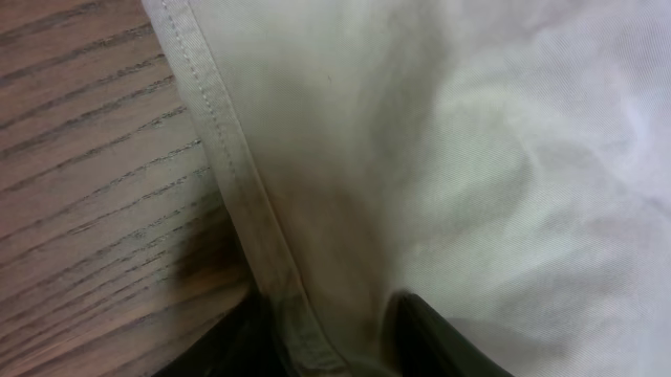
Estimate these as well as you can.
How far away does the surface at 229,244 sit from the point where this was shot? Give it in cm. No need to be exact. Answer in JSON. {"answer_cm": 12}
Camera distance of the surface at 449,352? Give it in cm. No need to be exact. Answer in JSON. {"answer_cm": 6}
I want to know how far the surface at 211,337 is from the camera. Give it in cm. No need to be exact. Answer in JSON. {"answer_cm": 7}
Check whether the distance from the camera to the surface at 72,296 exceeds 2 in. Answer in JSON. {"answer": true}
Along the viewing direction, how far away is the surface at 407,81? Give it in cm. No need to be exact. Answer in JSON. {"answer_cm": 12}
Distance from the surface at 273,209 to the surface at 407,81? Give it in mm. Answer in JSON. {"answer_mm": 63}
